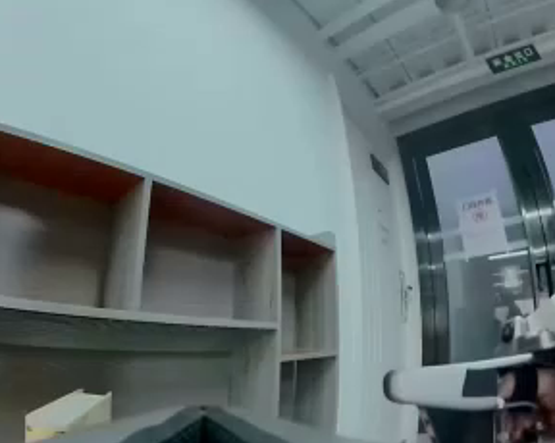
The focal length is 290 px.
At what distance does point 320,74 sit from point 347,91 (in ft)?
1.263

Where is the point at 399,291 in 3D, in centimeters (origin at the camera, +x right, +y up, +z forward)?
(78.2, -42.0, 180.9)

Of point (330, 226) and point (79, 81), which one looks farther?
point (330, 226)

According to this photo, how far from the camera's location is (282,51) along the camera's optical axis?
1.244 meters

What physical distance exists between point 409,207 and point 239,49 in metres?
1.904

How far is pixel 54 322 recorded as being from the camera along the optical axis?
33.9 centimetres

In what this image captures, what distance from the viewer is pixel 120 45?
58.5 centimetres

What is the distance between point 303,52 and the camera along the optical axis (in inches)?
56.21

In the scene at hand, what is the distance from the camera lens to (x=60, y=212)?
393mm

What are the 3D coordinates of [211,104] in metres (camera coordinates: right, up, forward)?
(-0.170, 0.325, 0.773)

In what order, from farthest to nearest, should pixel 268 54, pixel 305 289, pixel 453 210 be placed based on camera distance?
pixel 453 210, pixel 268 54, pixel 305 289

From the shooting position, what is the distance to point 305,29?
5.168ft

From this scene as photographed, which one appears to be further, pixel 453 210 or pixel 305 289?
pixel 453 210

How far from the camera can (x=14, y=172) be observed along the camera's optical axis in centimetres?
33.0

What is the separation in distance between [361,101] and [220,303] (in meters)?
1.871

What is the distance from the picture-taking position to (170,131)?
637 mm

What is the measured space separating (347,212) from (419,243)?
1312 millimetres

